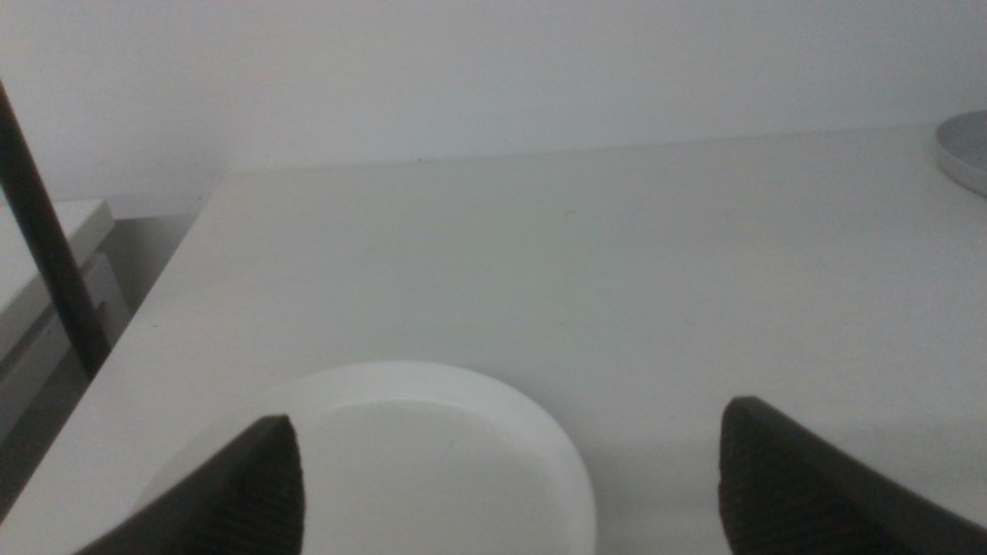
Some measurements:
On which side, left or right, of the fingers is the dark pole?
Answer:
Left.
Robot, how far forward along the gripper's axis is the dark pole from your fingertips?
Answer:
Approx. 0.269 m.
